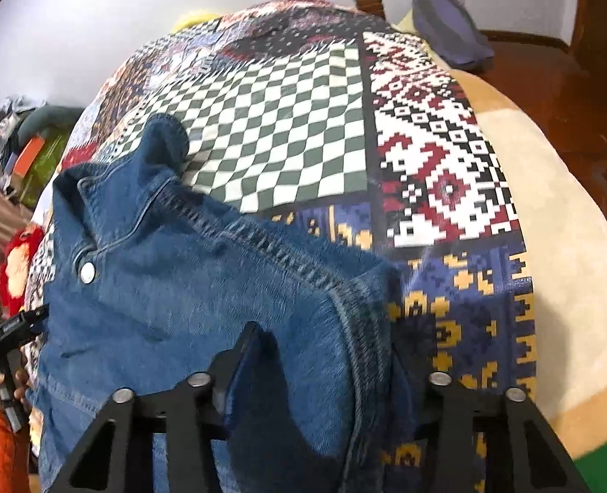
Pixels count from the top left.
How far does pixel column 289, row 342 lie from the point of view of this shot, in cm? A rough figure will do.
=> Roughly 11 centimetres from the viewpoint.
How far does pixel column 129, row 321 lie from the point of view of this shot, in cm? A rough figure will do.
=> Roughly 16 centimetres from the viewpoint.
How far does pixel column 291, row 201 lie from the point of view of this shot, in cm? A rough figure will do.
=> Roughly 16 centimetres from the viewpoint.
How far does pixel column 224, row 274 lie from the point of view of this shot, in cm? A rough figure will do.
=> Roughly 15 centimetres from the viewpoint.
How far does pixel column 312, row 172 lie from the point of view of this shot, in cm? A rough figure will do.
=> Roughly 16 centimetres from the viewpoint.
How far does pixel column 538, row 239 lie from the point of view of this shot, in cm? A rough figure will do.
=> Roughly 9 centimetres from the viewpoint.
